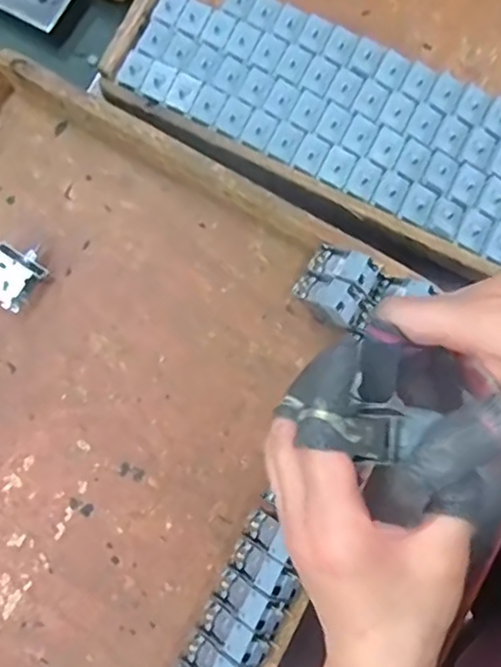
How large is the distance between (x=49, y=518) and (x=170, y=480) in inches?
3.62

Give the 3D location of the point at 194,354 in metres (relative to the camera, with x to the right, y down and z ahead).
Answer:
(-0.044, 0.017, 0.476)

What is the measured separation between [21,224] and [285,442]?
0.304 metres

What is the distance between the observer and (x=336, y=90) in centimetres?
50.2

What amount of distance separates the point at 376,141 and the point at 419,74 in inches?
2.63

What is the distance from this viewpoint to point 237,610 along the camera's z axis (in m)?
0.406

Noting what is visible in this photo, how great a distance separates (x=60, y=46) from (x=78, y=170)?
150 millimetres

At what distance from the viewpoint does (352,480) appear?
256 mm

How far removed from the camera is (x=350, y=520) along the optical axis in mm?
250

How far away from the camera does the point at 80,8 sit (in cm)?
56.3

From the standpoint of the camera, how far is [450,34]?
536 mm

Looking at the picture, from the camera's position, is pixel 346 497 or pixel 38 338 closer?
pixel 346 497

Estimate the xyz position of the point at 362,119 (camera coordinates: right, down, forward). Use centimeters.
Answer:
(8.9, -16.9, 49.6)

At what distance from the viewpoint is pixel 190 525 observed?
0.455 meters

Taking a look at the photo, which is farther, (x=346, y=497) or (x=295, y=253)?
(x=295, y=253)

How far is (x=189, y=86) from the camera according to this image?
509 millimetres

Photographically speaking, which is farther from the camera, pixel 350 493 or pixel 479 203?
pixel 479 203

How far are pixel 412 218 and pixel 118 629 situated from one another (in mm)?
381

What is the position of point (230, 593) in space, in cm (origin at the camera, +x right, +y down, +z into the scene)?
(-1.4, 18.2, 41.6)

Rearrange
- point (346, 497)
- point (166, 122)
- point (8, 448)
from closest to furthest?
point (346, 497)
point (8, 448)
point (166, 122)

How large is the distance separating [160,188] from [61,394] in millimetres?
177

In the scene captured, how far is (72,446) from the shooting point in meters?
0.460

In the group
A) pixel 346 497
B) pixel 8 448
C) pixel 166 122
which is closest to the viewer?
pixel 346 497
